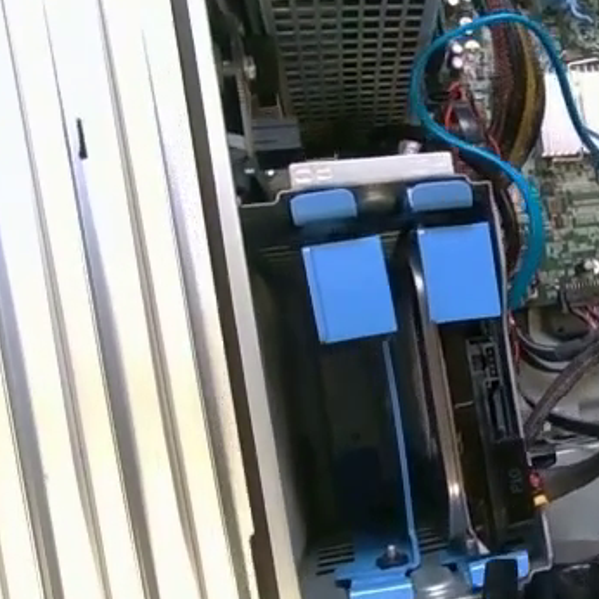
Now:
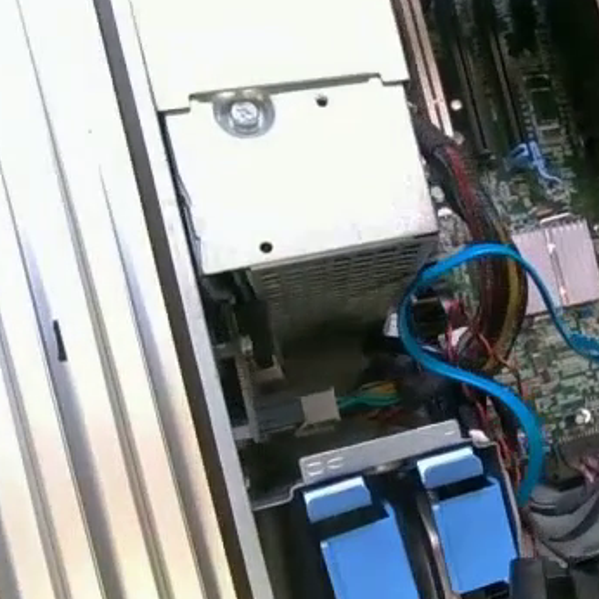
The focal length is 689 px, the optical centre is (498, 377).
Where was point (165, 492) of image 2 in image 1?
[172, 295]
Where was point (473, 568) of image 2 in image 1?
[453, 300]
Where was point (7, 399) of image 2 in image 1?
[27, 184]
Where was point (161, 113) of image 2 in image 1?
out of view
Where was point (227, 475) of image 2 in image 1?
[214, 150]
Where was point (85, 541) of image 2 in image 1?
[91, 331]
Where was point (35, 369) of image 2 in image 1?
[56, 159]
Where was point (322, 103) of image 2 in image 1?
out of view
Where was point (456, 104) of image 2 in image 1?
out of view
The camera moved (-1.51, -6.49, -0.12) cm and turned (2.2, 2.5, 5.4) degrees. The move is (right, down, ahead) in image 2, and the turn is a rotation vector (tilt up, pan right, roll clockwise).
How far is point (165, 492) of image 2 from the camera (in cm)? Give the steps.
In image 1: (172, 295)
Lens distortion: small
With the camera's turn undone = (172, 295) rotated by (-2.2, -2.5, -5.4) degrees = (130, 353)
Disparity in y = 353 - 492 = -139 px
Pixels from centre = 353 - 377 = -24 px
Depth = (focal length × move down - pixels from centre × move ahead) / disparity = (689 × (-6.49) - (-24) × (-0.12)) / (-139) = (-4471.61 - 2.88) / (-139) = -4474.49 / (-139) = 32.2 cm
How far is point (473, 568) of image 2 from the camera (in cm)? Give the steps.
In image 1: (453, 300)
Lens distortion: small
With the camera's turn undone = (453, 300) rotated by (-2.2, -2.5, -5.4) degrees = (417, 332)
Disparity in y = 332 - 568 = -236 px
Pixels from centre = 332 - 377 = -45 px
Depth = (focal length × move down - pixels from centre × move ahead) / disparity = (689 × (-6.49) - (-45) × (-0.12)) / (-236) = (-4471.61 - 5.4) / (-236) = -4477.01 / (-236) = 19.0 cm
